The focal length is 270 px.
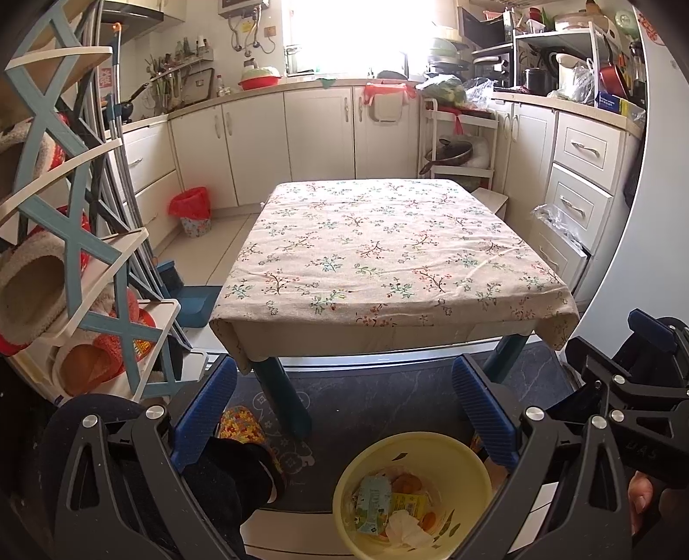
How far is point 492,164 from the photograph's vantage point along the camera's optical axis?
1.174 metres

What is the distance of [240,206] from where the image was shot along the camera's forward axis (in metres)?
1.571

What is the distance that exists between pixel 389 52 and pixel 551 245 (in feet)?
5.390

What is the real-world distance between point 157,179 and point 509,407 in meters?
1.690

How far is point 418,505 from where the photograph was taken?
0.352 meters

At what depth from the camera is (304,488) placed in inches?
17.93

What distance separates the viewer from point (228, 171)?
141.6 centimetres

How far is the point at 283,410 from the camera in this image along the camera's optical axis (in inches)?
18.37

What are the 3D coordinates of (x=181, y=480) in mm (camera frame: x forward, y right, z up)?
(42, -39, -49)

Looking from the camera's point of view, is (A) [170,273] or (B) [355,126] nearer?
(A) [170,273]

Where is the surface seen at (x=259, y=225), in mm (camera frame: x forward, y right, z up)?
(488, -163, 105)

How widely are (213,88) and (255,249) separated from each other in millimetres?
1838

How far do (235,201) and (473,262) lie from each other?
1.549 m

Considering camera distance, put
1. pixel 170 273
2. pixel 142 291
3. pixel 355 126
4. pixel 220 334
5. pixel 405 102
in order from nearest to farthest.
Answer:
pixel 220 334 → pixel 142 291 → pixel 170 273 → pixel 405 102 → pixel 355 126

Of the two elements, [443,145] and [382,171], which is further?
[382,171]

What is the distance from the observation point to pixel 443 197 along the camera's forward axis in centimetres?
58.2

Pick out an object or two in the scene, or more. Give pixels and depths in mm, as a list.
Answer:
- red-lined small bin [193,211]: 1321 mm
- floral cloth [388,255]: 389 mm
- yellow bin [412,498]: 366 mm

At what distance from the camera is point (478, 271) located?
1.131 ft
